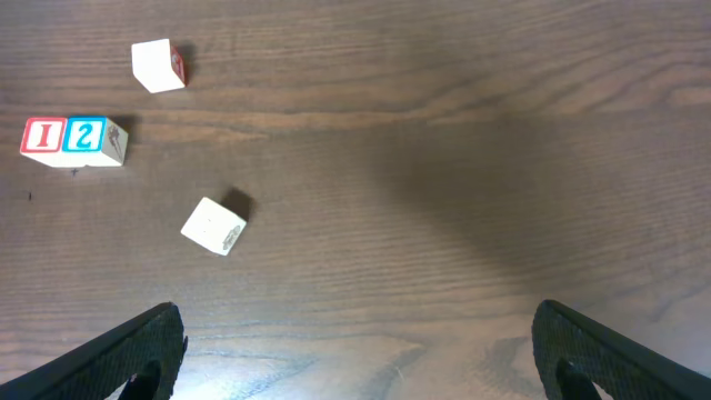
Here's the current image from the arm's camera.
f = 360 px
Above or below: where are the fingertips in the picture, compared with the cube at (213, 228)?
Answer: below
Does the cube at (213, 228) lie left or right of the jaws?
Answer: left
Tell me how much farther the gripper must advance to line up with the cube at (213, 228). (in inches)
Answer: 6.0 in
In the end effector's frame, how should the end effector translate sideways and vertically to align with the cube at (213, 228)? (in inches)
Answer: left 3.9 in and down 2.2 in
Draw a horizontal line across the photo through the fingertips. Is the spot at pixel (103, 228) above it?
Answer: yes
